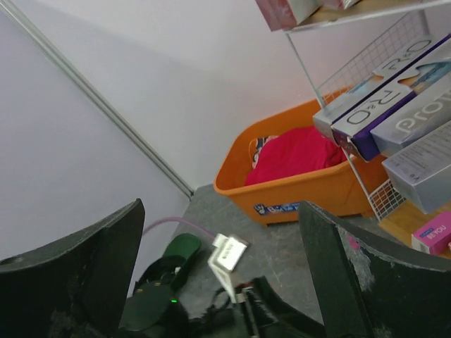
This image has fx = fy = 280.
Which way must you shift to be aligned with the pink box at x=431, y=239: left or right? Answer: The lateral correction needed for the pink box at x=431, y=239 is to the right.
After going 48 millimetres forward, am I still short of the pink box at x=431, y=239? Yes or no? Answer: yes
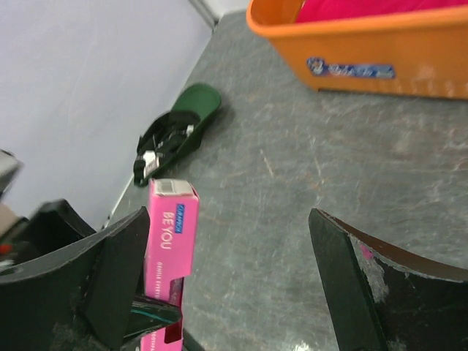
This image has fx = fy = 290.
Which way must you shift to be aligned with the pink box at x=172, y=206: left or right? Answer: The lateral correction needed for the pink box is to the left.
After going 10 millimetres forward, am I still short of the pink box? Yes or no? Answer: yes
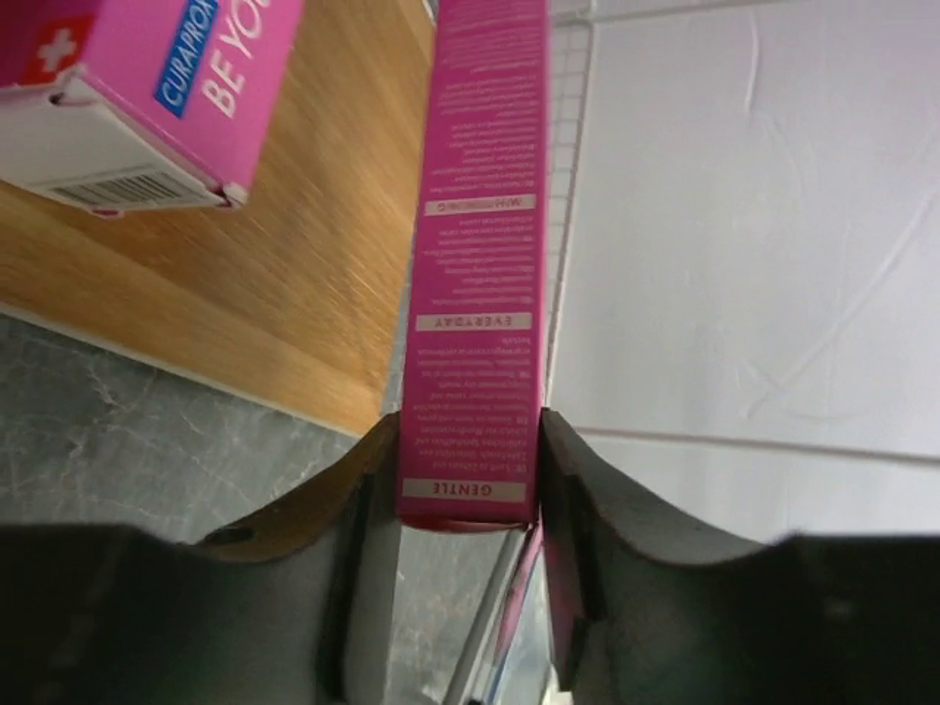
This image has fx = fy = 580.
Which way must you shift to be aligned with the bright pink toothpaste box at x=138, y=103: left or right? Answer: The lateral correction needed for the bright pink toothpaste box at x=138, y=103 is to the left.
